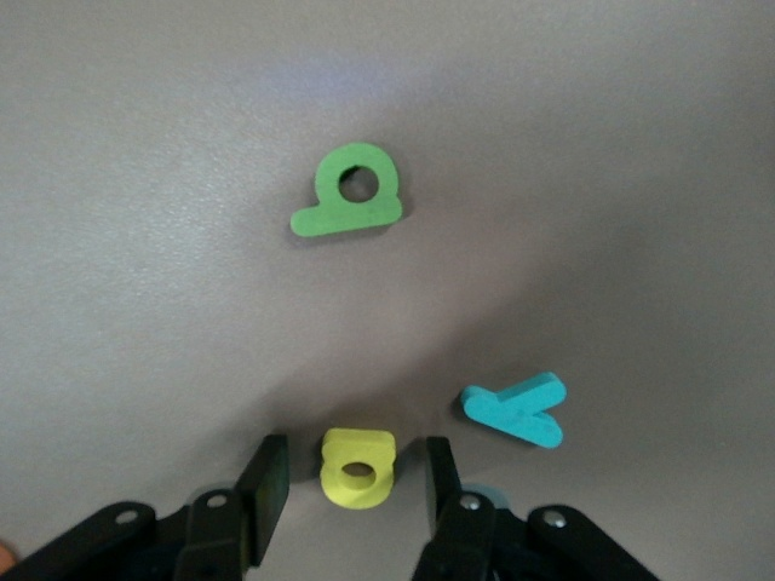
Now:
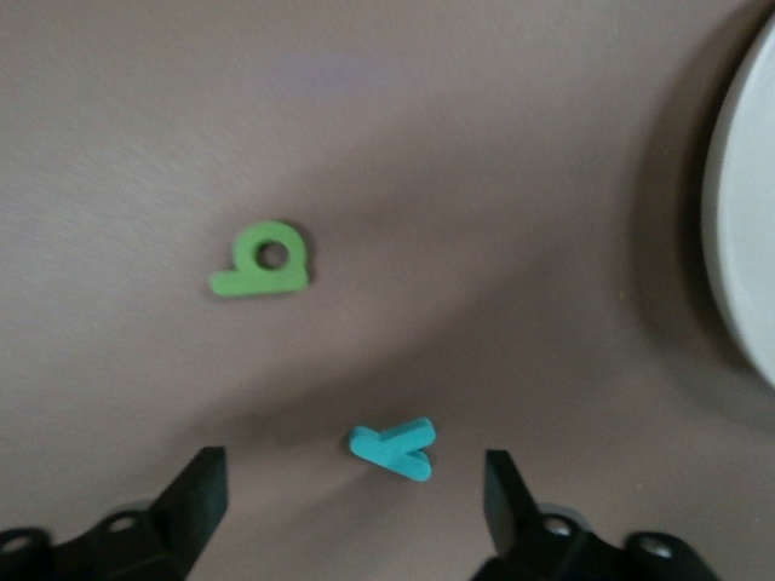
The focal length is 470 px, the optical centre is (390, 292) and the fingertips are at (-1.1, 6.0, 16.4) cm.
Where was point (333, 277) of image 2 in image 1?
[432, 207]
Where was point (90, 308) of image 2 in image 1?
[163, 265]
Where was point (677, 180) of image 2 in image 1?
out of view
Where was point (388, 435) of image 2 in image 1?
[508, 394]
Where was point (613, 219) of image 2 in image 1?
out of view
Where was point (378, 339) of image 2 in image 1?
[489, 280]
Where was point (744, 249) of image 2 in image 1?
out of view
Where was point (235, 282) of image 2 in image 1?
[319, 220]
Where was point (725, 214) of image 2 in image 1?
out of view
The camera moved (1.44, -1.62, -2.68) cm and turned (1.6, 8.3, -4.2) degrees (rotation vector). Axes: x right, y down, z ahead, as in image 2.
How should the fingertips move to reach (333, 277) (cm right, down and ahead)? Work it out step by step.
In image 1: (432, 207)
Lens distortion: small
With the camera's turn undone = (432, 207) rotated by (-1.6, -8.3, 4.2) degrees = (369, 222)
Parallax in y = 222 - 277 = -55 px
Pixels from centre = 222 - 292 = -70 px
Depth = (focal length · move down - pixels from centre · move ahead) / parallax = (470 · (-1.62) - (-70) · (-2.68)) / (-55) = (-761.4 - 187.6) / (-55) = -949 / (-55) = 17.3 cm
Right of the camera = (x - centre x) · depth / focal length = (333 - 390) · 17.3 / 470 = -2.1 cm
Down from the camera = (y - centre y) · depth / focal length = (277 - 292) · 17.3 / 470 = -0.6 cm
From the fingertips = (right, down, depth) - fingertips = (-2.1, -0.6, 17.3) - (-1.1, 6.0, 16.4) = (-1.0, -6.6, 0.9) cm
Would the fingertips close on that exact spot? no
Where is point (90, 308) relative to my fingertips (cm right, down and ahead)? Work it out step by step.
In image 1: (163, 265)
Lens distortion: small
With the camera's turn undone = (163, 265) rotated by (-1.6, -8.3, 4.2) degrees = (75, 256)
Parallax in y = 256 - 308 = -52 px
Pixels from centre = 256 - 292 = -36 px
Depth = (focal length · move down - pixels from centre · move ahead) / parallax = (470 · (-1.62) - (-36) · (-2.68)) / (-52) = (-761.4 - 96.48) / (-52) = -857.88 / (-52) = 16.5 cm
Right of the camera ≈ -10.7 cm
Down from the camera ≈ 0.6 cm
From the fingertips = (right, down, depth) - fingertips = (-10.7, 0.6, 16.5) - (-1.1, 6.0, 16.4) = (-9.6, -5.4, 0.1) cm
Would the fingertips close on that exact spot? no
